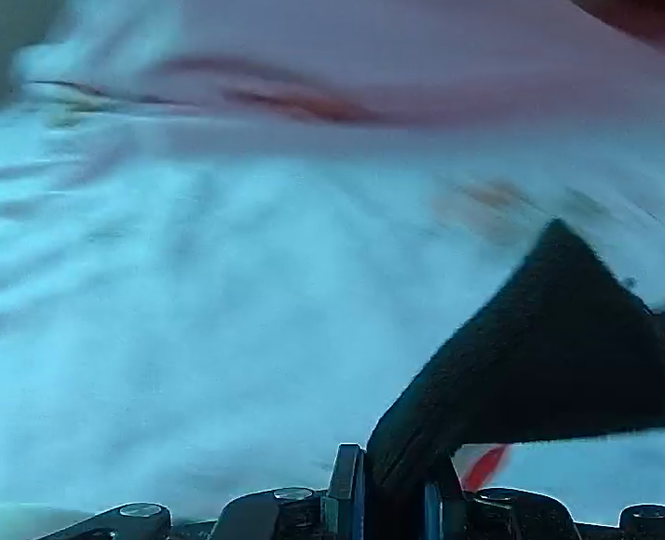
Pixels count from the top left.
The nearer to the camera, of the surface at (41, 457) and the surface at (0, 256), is the surface at (41, 457).
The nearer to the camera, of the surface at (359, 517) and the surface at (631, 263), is the surface at (359, 517).
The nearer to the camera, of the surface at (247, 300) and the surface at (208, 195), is the surface at (247, 300).
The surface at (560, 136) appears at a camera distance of 465 mm.
